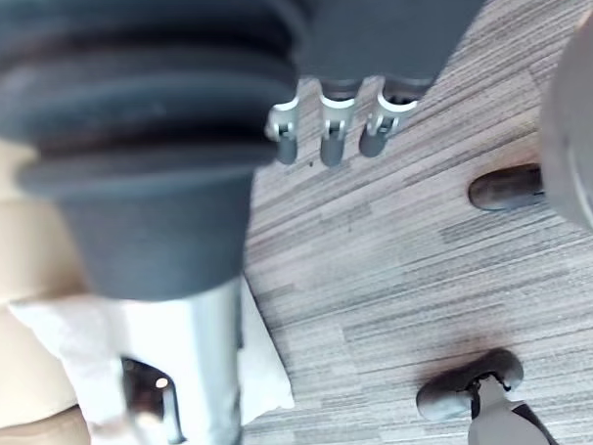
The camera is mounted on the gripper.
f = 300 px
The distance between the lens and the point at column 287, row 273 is 65.5 centimetres.
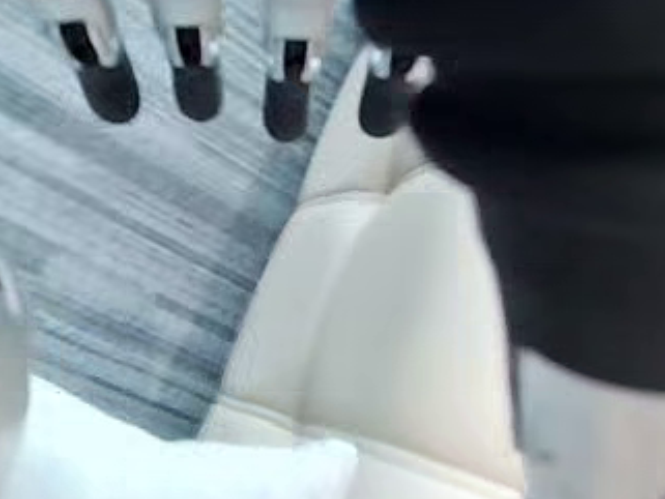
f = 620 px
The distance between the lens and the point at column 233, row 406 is 45.3 centimetres.
